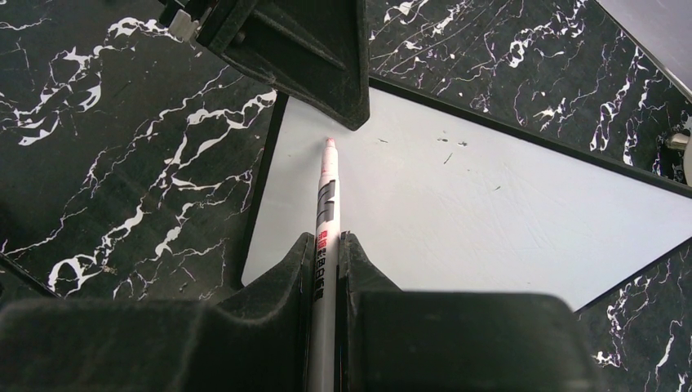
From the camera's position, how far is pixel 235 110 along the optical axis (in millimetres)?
342

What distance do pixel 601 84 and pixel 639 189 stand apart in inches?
14.01

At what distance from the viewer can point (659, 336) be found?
444 mm

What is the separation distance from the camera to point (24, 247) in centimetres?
27.9

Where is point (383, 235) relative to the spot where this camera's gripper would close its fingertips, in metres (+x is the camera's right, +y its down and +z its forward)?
(0.034, 0.008, 0.101)

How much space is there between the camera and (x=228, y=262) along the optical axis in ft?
1.045

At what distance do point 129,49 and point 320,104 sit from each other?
26.2 cm

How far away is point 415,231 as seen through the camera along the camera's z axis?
247 millimetres

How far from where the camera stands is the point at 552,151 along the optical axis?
7.85 inches

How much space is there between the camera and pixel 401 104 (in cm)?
18.1

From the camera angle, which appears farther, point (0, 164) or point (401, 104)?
point (0, 164)

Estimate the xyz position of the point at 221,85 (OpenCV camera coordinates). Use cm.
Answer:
(-12.1, -11.1, 34.2)

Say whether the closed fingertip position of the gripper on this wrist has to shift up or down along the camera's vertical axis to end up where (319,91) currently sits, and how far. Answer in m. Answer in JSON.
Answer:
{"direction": "up", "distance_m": 0.068}

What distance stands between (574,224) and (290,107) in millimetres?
202

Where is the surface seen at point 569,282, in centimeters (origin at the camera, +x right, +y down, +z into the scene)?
(18.0, 6.7, 28.3)

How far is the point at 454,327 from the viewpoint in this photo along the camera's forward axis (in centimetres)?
3.2

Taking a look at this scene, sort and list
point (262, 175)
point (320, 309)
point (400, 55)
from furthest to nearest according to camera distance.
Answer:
point (400, 55) → point (262, 175) → point (320, 309)

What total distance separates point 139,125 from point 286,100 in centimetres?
20.6

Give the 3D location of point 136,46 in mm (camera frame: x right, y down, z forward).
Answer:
(-195, -142, 326)

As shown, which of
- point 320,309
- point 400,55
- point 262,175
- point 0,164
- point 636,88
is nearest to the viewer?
point 320,309

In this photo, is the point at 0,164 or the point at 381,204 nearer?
the point at 381,204

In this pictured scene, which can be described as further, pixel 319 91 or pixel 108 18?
pixel 108 18

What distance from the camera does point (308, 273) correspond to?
11.0cm

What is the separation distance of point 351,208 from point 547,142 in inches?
4.77

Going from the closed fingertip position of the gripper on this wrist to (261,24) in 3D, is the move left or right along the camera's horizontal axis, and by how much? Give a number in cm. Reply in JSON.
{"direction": "left", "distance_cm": 2.6}

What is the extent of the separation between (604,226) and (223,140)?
1.038 feet

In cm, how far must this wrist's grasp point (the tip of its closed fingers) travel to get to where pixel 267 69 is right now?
7.7
